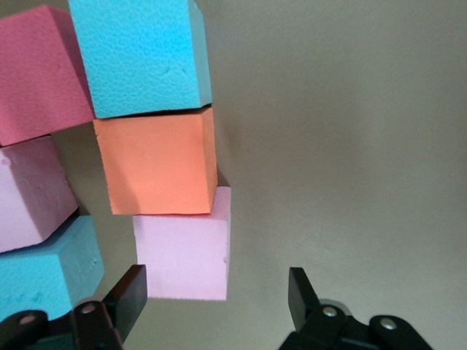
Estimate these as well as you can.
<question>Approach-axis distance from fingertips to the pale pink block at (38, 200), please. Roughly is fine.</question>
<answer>1 in</answer>
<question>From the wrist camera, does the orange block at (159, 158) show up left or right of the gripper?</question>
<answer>left</answer>
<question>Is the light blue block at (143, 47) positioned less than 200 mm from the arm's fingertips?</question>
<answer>yes</answer>
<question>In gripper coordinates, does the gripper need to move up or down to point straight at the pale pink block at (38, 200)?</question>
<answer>up</answer>
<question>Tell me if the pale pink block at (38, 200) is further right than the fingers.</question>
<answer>no</answer>
